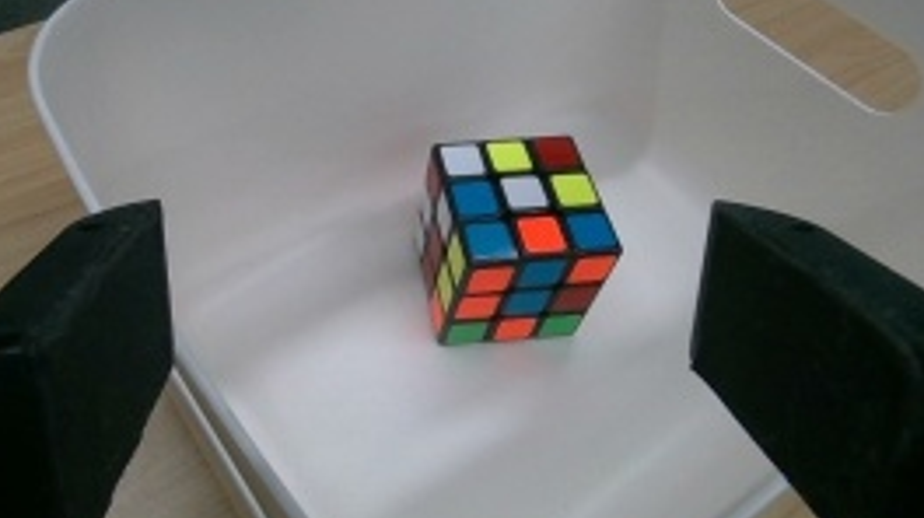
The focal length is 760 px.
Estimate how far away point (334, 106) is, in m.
0.28
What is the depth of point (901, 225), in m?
0.27
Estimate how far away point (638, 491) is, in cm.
26.8
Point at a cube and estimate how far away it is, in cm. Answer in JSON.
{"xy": [519, 243], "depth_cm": 25.8}
